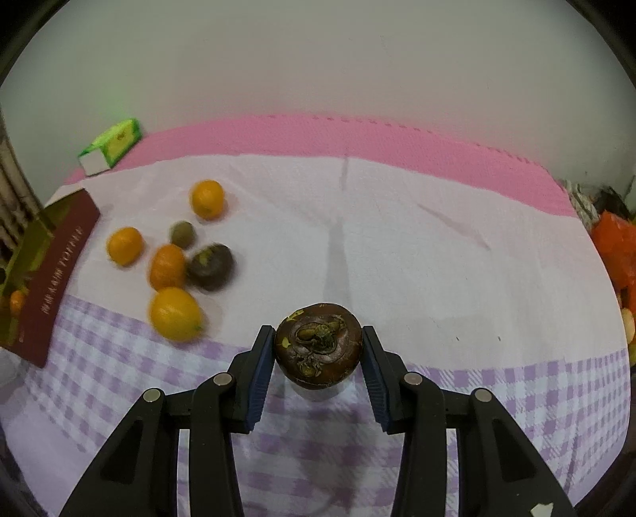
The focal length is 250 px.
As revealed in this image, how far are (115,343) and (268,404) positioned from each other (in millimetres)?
139

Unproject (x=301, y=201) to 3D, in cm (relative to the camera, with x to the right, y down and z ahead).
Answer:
(-1.5, -6.8, 23.3)

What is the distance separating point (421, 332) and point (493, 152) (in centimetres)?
40.4

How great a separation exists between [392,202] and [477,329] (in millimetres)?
148

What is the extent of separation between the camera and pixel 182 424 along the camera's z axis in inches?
2.45

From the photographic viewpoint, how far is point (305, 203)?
23.2cm

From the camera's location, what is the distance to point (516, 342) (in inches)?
5.81

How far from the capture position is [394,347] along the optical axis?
0.500 ft

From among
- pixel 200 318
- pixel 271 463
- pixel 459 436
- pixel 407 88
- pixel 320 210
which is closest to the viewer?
pixel 459 436

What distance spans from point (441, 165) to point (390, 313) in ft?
0.829

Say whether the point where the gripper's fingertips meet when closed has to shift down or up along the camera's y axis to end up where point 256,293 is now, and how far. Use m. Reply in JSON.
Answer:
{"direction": "up", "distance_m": 0.020}

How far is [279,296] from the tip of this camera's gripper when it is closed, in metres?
0.056

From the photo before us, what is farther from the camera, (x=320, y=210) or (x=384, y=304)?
(x=320, y=210)

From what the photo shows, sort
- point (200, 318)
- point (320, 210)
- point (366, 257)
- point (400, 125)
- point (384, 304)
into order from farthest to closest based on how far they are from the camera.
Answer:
point (400, 125), point (320, 210), point (366, 257), point (384, 304), point (200, 318)

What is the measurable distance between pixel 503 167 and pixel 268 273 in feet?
1.396

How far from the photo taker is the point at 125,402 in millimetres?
119

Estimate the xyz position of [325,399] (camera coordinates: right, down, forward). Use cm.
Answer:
(0.6, 7.7, 13.3)

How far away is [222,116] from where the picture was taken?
0.375 meters

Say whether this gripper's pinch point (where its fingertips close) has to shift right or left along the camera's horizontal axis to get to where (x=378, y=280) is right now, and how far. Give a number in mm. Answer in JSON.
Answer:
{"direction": "right", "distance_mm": 46}

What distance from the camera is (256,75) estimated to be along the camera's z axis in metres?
0.309

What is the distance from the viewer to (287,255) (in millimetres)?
195

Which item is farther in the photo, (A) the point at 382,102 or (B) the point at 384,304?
(A) the point at 382,102

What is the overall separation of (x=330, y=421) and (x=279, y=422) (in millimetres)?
30

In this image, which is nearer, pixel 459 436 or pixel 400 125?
pixel 459 436

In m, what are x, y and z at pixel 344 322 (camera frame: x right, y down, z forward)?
(0.013, 0.024, 0.109)

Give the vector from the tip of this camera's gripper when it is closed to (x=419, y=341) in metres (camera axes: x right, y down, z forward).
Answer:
(0.071, 0.012, 0.025)

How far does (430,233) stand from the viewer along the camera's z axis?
0.694ft
